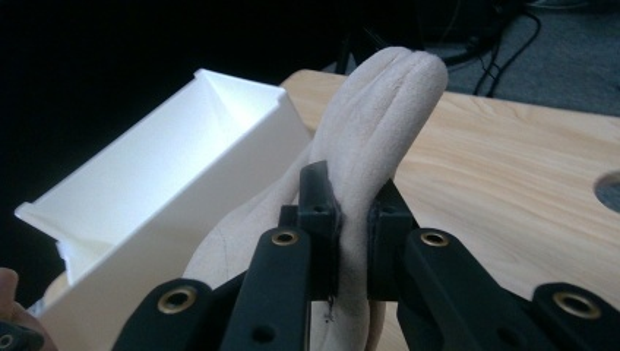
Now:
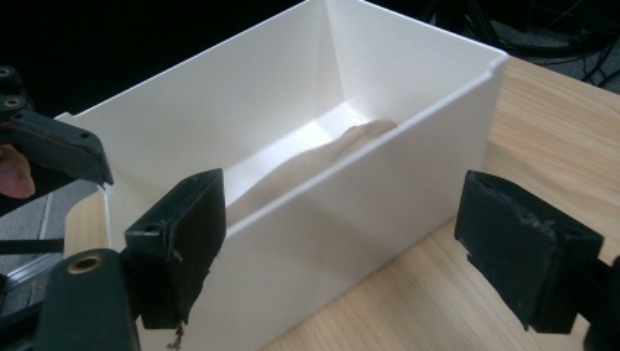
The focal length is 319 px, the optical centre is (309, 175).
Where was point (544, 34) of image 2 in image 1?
[445, 47]
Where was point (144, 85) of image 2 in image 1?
[84, 171]
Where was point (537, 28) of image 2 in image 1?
[437, 44]
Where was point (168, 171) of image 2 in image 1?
[120, 232]
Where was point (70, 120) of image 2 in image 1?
[32, 210]
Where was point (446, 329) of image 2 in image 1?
hidden
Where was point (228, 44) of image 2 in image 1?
[142, 127]
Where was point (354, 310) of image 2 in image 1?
hidden
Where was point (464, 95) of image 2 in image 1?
[265, 122]
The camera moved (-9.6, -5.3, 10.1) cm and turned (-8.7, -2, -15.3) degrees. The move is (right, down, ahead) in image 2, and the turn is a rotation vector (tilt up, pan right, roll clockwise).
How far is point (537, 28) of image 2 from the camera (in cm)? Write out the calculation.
Match in image 1: (437, 44)
Lens distortion: small
With the camera's turn undone = (437, 44) rotated by (8.7, 2, 15.3) degrees = (499, 26)
Disparity in x = 499 - 537 = -38 px
Pixels from centre = 499 - 309 = 190 px
Depth = (focal length · move right - pixels from centre · move ahead) / disparity = (319 · (-9.6) - 190 · 10.1) / (-38) = (-3062.4 - 1919) / (-38) = -4981.4 / (-38) = 131.1 cm
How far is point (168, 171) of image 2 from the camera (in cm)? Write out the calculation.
Match in image 1: (120, 232)
Lens distortion: small
With the camera's turn undone = (120, 232) rotated by (8.7, 2, 15.3) degrees = (134, 134)
Disparity in y = 134 - 171 = -37 px
Pixels from centre = 134 - 175 = -41 px
Depth = (focal length · move down - pixels from centre · move ahead) / disparity = (319 · (-5.3) - (-41) · 10.1) / (-37) = (-1690.7 - (-414.1)) / (-37) = -1276.6 / (-37) = 34.5 cm
